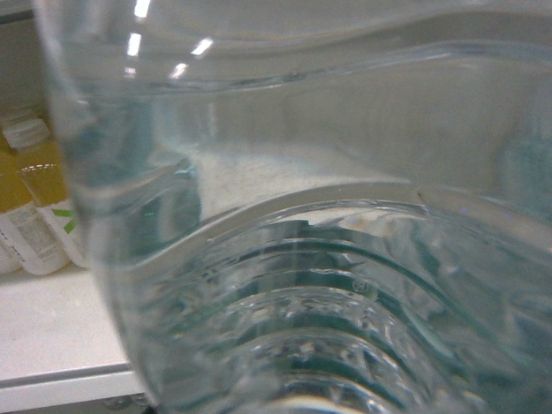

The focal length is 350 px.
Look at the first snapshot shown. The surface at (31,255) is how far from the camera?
roughly 42.0 cm
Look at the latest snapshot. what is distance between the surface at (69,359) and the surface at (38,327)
roughly 7.6 cm
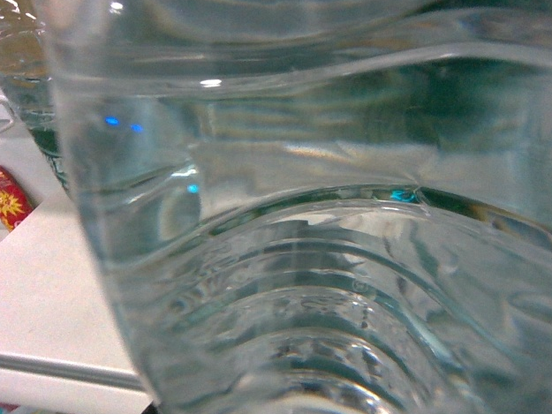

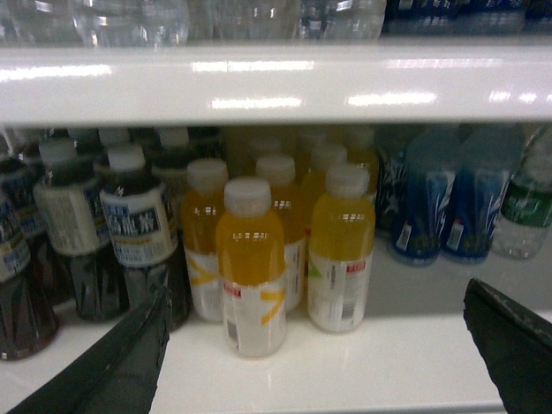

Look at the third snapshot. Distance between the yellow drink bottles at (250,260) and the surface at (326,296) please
roughly 10.5 cm
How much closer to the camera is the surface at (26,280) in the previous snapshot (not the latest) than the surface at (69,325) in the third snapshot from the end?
9.2 cm
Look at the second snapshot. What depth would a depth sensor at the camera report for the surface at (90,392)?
roughly 21.1 cm
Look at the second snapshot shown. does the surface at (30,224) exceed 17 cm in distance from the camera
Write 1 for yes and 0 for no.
1
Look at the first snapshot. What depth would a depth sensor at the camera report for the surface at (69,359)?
roughly 33.6 cm
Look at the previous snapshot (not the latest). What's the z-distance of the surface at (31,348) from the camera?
roughly 23.2 cm
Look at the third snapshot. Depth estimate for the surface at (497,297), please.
roughly 8.5 cm
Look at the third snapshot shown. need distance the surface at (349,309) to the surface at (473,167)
roughly 25.4 cm
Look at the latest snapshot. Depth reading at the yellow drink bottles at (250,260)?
roughly 30.4 cm
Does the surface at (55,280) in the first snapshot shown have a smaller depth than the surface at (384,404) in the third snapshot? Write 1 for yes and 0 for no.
0
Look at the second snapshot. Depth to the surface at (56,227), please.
roughly 33.3 cm
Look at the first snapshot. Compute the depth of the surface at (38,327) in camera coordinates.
roughly 38.0 cm
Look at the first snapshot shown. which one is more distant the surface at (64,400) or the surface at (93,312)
the surface at (93,312)
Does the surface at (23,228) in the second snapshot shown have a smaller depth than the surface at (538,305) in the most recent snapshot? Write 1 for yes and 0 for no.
1
